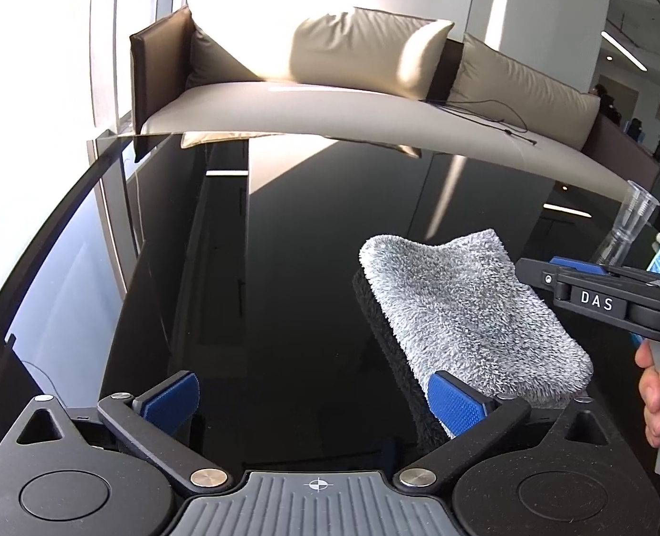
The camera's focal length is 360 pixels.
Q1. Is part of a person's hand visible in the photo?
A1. Yes, at the right edge

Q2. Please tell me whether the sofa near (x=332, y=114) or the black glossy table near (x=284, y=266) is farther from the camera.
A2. The sofa

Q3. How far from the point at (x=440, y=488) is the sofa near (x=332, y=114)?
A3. 33 inches

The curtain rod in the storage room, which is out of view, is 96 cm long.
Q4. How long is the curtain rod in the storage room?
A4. 96 cm

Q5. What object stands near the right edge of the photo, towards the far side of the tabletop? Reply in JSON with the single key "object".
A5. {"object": "clear cup"}

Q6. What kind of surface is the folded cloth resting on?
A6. A glossy black tabletop

